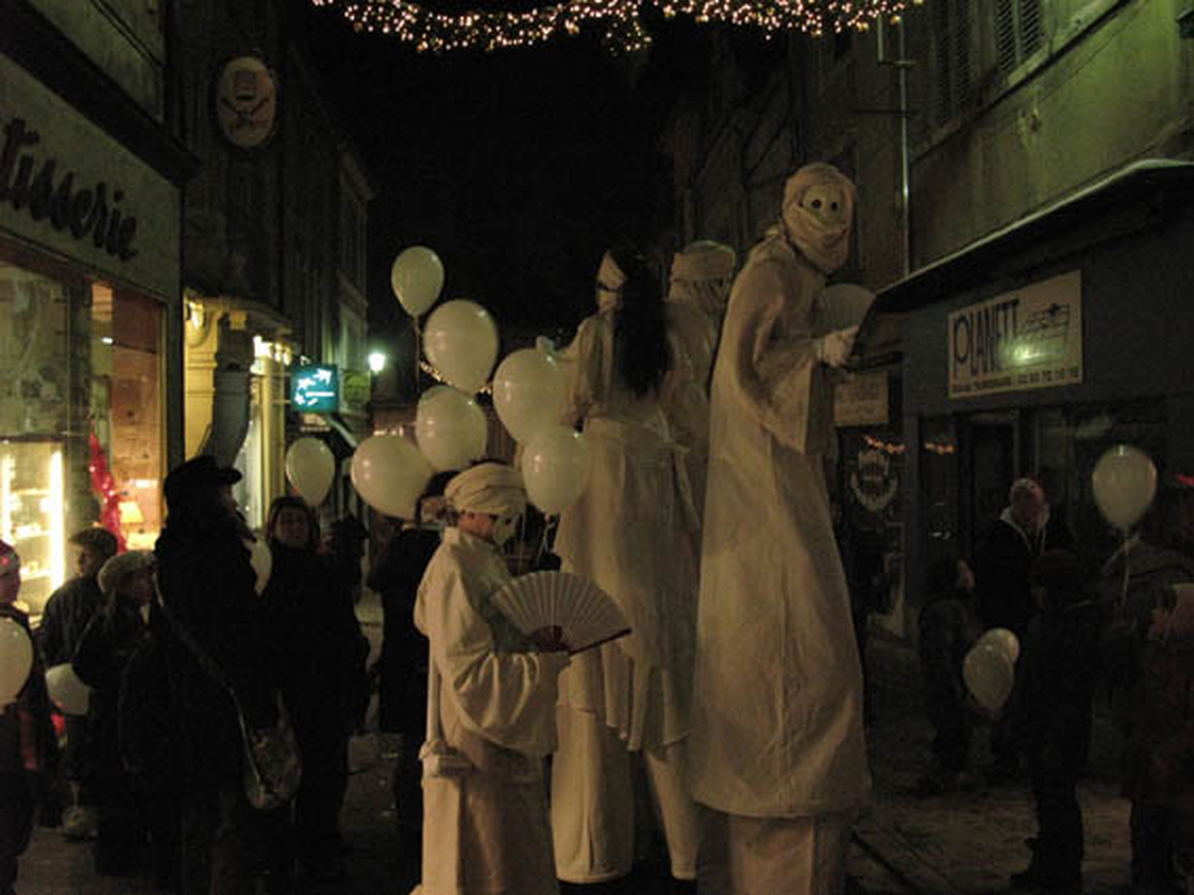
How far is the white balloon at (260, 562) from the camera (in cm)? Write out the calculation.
Endpoints: (255, 537), (264, 589)
Actual span ≈ 26.4 cm
Span in pixels = √((264 - 255)² + (589 - 537)²) = 53 px
Focal length ≈ 1180 px
Distance = focal length × actual span / span in pixels = 1180 × 26.4 / 53 = 587.8 cm
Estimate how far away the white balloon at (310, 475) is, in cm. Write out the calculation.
Endpoints: (310, 436), (310, 506)
Actual span ≈ 39.7 cm
Span in pixels = 506 - 436 = 70 px
Distance = focal length × actual span / span in pixels = 1180 × 39.7 / 70 = 669.2 cm
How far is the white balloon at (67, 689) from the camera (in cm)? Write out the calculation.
Endpoints: (67, 663), (67, 715)
Actual span ≈ 27.2 cm
Span in pixels = 715 - 663 = 52 px
Distance = focal length × actual span / span in pixels = 1180 × 27.2 / 52 = 617.2 cm
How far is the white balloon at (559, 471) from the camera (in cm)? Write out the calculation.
Endpoints: (555, 426), (555, 516)
Actual span ≈ 32.5 cm
Span in pixels = 516 - 426 = 90 px
Distance = focal length × actual span / span in pixels = 1180 × 32.5 / 90 = 426.1 cm
